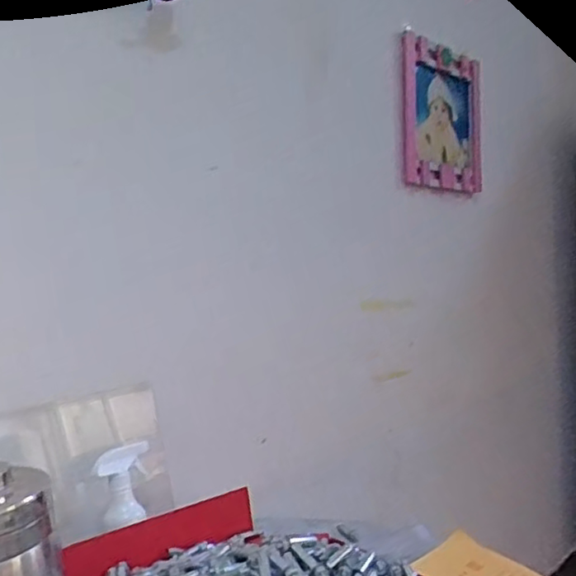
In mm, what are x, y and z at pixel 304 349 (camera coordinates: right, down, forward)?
(38, 137, 1361)

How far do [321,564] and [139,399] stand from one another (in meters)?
0.445

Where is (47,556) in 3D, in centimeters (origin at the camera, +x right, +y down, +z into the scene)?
(-26.8, 29.9, 67.9)

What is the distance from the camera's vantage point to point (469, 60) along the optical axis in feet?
5.039

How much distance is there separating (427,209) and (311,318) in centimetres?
44.5

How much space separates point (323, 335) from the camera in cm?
134.3

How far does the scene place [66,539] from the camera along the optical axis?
0.897 m

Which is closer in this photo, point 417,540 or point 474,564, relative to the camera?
point 474,564

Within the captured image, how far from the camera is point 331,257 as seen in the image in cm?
142.1

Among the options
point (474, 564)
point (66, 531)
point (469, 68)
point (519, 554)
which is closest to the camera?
point (474, 564)

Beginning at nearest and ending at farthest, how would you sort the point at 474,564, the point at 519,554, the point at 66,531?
the point at 474,564 < the point at 66,531 < the point at 519,554

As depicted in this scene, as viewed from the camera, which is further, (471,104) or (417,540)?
(471,104)

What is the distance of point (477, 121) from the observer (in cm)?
158.4

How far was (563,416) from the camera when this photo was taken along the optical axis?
6.315 feet

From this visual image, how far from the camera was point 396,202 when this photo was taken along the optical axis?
146.5cm

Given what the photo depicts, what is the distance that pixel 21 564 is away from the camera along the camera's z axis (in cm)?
66.1

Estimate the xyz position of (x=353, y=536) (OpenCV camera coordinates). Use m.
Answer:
(0.105, 0.399, 0.978)

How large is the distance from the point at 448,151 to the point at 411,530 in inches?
38.12

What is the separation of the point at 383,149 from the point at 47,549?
42.60 inches

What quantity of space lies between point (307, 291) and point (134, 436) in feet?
1.768

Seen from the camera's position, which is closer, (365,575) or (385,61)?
(365,575)

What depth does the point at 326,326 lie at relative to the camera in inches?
52.55

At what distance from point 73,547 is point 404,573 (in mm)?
482
